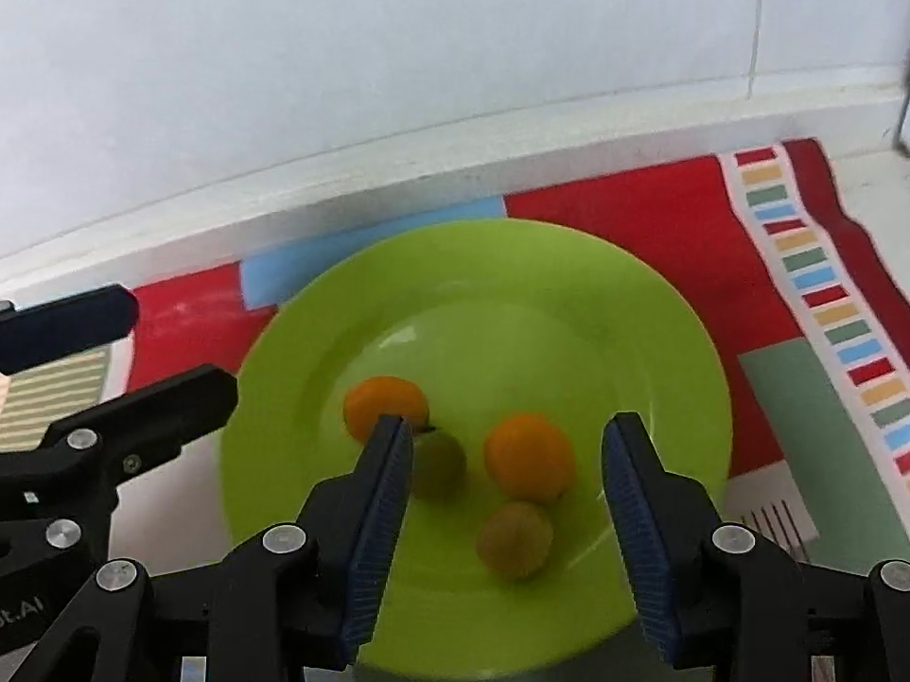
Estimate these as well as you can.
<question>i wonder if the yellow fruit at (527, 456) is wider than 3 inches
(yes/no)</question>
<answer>No</answer>
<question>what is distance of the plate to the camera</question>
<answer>11.0 inches</answer>
